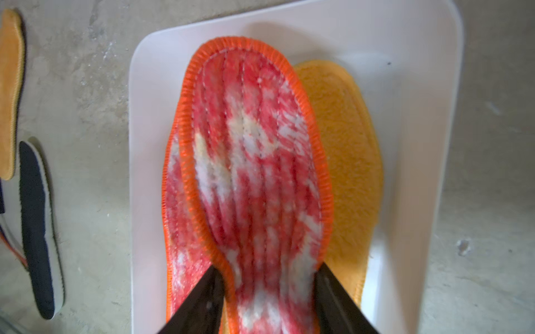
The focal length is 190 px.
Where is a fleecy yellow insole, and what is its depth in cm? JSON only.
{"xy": [347, 144], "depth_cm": 11.4}
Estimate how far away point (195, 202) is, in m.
0.081
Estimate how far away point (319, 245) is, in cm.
7.9
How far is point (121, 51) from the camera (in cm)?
19.6
